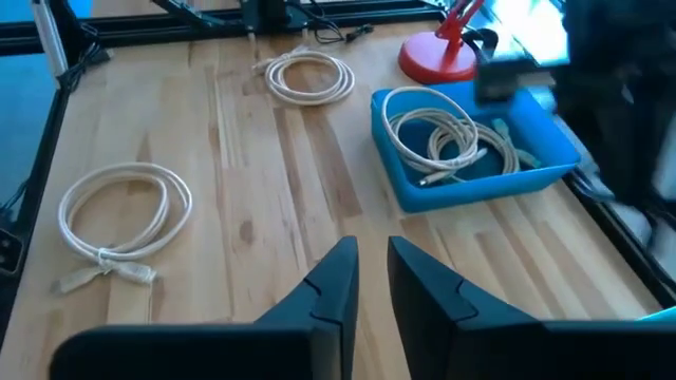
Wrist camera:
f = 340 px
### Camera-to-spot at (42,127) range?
516mm

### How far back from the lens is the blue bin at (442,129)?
538mm

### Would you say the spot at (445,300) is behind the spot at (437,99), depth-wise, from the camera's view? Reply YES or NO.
NO

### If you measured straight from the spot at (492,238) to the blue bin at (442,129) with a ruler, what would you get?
184mm

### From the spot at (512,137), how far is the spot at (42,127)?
742mm

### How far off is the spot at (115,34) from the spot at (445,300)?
793mm

